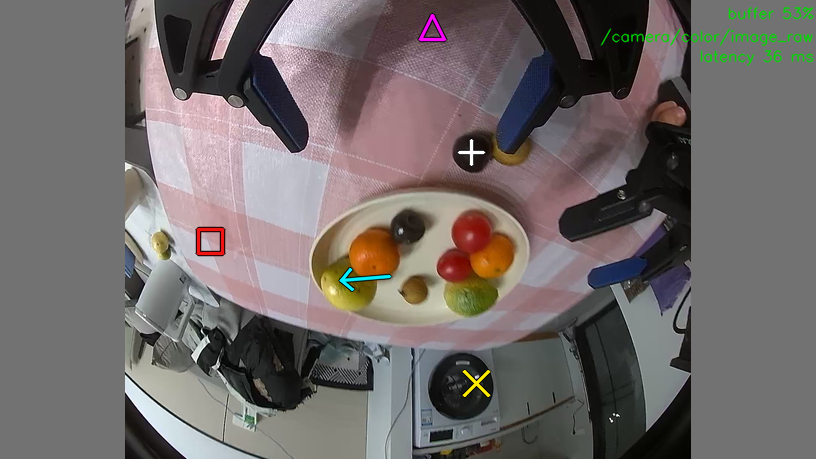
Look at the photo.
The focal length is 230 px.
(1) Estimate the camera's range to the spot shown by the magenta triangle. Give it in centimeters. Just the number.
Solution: 8.6
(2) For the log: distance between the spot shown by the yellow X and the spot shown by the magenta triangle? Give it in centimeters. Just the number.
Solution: 171.3
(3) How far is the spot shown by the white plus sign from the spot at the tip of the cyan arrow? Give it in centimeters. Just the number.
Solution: 13.5
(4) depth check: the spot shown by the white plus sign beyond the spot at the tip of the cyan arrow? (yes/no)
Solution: No
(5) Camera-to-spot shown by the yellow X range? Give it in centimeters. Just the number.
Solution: 125.3
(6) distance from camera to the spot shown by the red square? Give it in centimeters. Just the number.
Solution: 20.1
